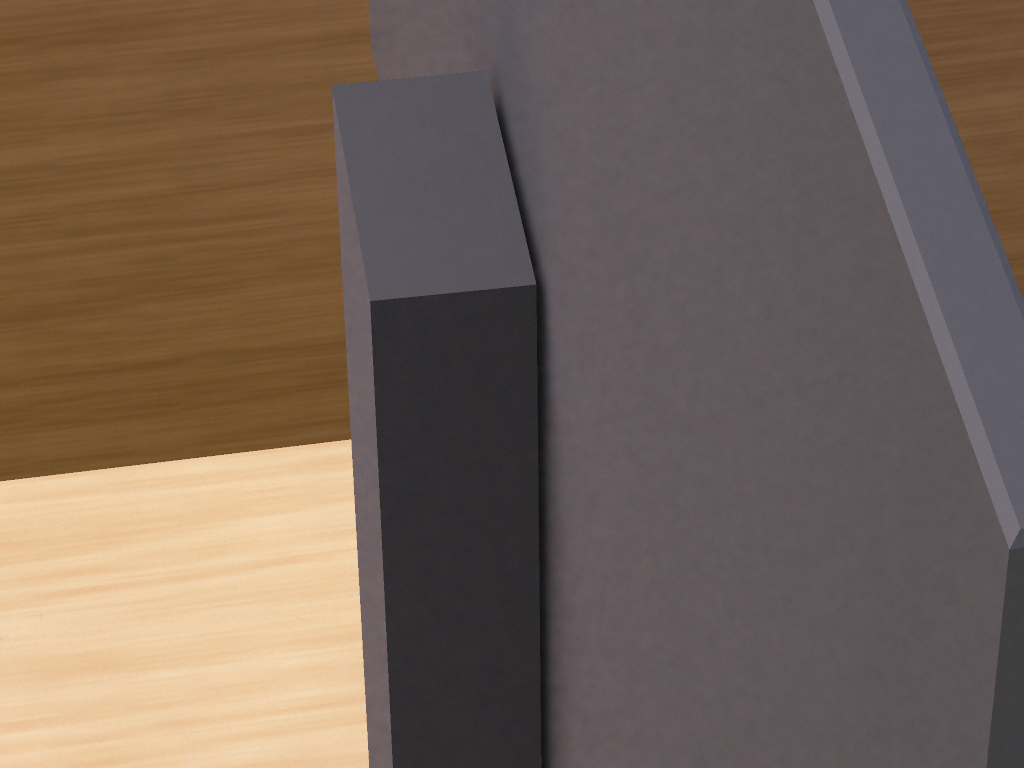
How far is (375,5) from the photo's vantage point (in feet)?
2.748

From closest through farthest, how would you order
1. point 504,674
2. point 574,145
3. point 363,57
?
point 574,145 → point 504,674 → point 363,57

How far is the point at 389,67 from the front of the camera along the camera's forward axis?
0.814 metres

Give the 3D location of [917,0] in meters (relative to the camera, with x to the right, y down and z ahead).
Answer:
(0.121, -0.114, 1.086)

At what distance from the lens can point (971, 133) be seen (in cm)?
112.2

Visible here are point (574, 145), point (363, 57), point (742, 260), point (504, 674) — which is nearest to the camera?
point (742, 260)

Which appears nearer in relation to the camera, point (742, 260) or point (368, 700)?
point (742, 260)

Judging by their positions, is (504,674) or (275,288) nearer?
(504,674)

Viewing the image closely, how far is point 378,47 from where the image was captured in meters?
0.842

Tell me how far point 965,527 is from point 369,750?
41.1cm

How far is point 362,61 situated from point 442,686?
0.491 metres

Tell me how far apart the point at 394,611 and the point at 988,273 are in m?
0.308

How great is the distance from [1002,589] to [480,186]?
30.3cm

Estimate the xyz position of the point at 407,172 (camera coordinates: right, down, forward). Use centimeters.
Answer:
(-1.6, -3.3, 56.7)

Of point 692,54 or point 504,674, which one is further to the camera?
point 504,674

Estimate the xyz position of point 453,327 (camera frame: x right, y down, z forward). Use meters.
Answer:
(-0.009, -0.008, 0.549)

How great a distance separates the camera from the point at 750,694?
39.1 centimetres

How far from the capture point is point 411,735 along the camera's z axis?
1.984 feet

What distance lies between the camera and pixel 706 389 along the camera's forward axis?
40.0 cm

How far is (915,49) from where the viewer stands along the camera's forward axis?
309mm

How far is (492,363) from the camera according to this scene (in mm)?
554

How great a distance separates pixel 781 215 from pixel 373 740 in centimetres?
33.4

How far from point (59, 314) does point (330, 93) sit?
4.41 inches
